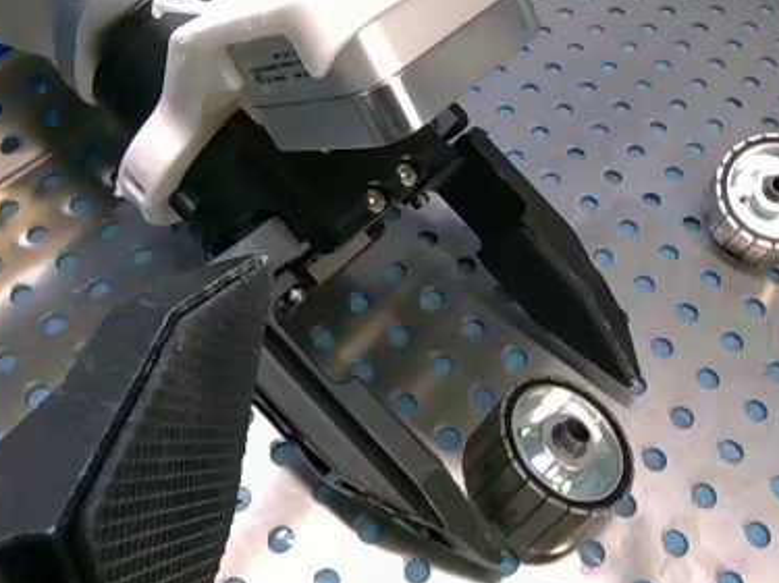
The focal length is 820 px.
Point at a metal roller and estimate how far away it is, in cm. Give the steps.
Location: (547, 463)
Endpoints: (486, 516), (608, 415)
Size in pixels = sqrt((608 - 486)^2 + (516 - 415)^2) = 158 px
True size ≈ 3.7 cm
Distance from the camera = focal length * true size / size in pixels = 820 * 3.7 / 158 = 19.2 cm
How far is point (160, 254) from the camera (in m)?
0.24
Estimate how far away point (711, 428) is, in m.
0.22
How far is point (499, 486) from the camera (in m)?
0.19
